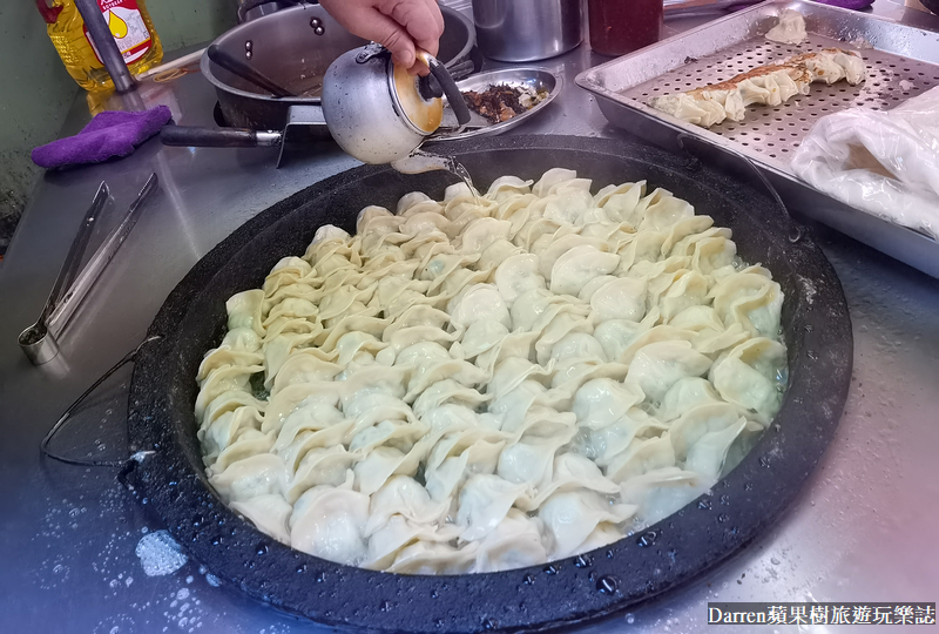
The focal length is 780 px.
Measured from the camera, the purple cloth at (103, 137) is 998 millimetres away.
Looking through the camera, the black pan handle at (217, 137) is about 869 millimetres away.
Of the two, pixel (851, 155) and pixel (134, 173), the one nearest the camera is pixel (851, 155).
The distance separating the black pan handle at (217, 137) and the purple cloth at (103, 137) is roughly 229 millimetres.
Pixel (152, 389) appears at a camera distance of 620 millimetres.
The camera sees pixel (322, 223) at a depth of 813 millimetres.
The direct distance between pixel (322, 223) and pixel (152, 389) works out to 267 millimetres.
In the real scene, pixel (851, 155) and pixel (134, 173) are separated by 818 millimetres, point to point.
